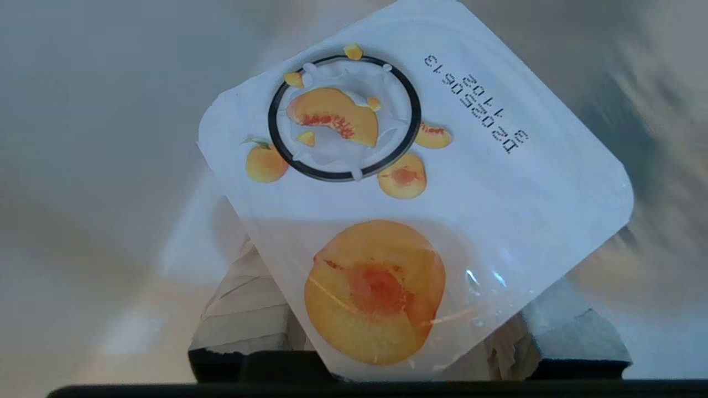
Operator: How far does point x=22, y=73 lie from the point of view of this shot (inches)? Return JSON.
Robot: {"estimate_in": 9.2}
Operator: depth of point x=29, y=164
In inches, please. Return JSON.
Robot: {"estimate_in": 8.0}
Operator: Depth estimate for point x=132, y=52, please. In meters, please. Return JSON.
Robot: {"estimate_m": 0.233}
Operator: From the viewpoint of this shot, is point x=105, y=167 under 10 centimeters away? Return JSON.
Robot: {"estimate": false}
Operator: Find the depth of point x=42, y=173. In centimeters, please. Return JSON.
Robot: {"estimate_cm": 20.1}
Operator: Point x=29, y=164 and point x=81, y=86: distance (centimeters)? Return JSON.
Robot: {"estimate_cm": 5.8}
